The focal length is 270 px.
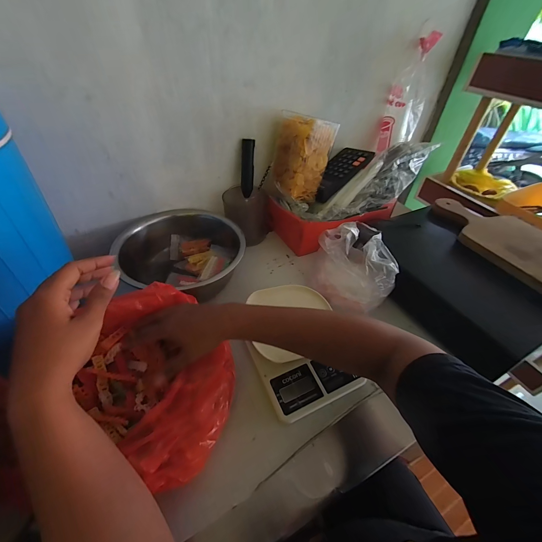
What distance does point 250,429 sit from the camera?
392 millimetres

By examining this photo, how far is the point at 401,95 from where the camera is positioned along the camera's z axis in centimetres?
67.5

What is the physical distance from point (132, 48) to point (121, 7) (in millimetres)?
46

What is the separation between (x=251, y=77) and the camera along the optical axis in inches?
20.80

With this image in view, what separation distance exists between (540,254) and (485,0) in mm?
608

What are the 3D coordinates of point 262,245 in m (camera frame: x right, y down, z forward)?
(-0.021, -0.064, 0.691)

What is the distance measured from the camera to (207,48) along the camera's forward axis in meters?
0.469

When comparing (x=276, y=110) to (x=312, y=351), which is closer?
(x=312, y=351)

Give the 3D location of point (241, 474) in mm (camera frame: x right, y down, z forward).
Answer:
(-39, 268, 357)

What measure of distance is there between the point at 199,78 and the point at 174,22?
0.263 ft

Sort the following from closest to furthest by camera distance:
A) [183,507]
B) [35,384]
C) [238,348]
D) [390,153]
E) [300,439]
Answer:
[35,384], [183,507], [300,439], [238,348], [390,153]

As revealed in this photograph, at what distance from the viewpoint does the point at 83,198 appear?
1.750 feet

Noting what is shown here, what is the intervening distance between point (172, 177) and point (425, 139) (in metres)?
0.769

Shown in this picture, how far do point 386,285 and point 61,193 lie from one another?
62.5 cm

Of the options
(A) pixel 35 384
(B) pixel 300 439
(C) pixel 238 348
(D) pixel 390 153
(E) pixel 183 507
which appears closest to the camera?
(A) pixel 35 384

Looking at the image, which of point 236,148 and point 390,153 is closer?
point 236,148

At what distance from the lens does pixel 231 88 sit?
52.4cm

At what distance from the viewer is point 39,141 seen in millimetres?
446

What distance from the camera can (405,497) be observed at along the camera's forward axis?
47.5cm

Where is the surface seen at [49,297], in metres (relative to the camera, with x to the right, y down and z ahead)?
(-0.205, 0.025, 0.251)

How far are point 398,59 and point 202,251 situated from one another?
0.647 meters

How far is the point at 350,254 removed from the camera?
572 millimetres

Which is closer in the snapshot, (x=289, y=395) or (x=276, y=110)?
(x=289, y=395)
